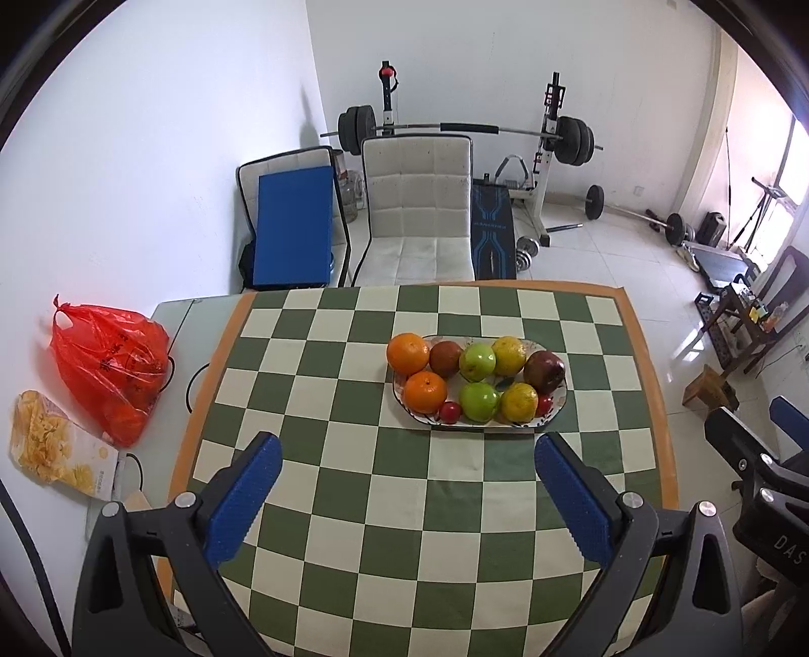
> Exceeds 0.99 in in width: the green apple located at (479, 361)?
yes
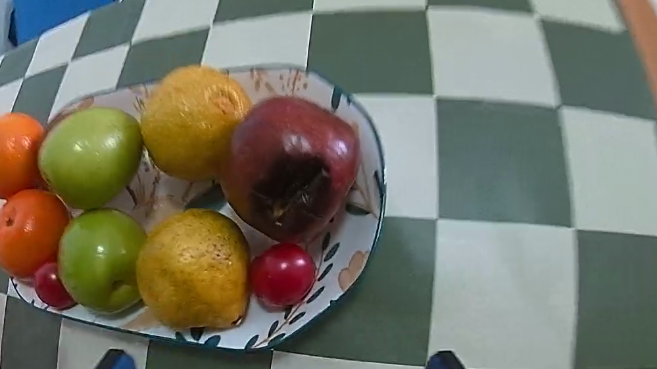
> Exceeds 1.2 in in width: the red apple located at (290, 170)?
yes
